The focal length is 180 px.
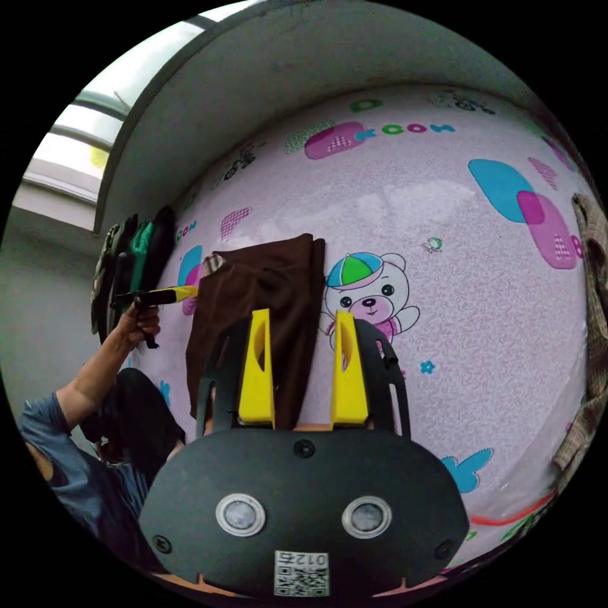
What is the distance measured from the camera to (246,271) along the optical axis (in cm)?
31.1

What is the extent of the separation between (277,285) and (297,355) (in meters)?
0.11

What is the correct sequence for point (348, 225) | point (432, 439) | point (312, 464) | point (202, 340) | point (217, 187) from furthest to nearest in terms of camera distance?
point (217, 187), point (202, 340), point (348, 225), point (432, 439), point (312, 464)

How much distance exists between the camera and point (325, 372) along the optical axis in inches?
9.31

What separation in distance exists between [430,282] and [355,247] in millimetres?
115

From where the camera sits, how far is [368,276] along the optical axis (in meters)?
0.23

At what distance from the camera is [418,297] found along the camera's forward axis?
0.640ft

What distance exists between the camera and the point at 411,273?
7.97 inches

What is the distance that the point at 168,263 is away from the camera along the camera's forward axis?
604mm

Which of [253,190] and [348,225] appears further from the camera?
[253,190]

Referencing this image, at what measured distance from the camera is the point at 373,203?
0.786 feet

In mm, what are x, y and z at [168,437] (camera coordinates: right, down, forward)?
(-426, 401, 362)

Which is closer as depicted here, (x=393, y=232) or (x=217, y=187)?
(x=393, y=232)

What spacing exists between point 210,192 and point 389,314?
727 millimetres

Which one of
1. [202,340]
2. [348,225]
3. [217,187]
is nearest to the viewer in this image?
[348,225]

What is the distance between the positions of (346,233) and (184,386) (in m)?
0.56

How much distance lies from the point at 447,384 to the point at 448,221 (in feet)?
0.71

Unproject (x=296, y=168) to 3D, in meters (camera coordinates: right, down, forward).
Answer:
(-0.021, -0.324, 0.336)

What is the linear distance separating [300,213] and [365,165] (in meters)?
0.16

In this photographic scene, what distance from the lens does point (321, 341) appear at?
24.7 centimetres

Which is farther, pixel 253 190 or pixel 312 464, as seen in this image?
pixel 253 190

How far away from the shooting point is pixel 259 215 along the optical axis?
0.36 meters

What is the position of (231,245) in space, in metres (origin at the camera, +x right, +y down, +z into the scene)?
(-0.176, -0.150, 0.388)
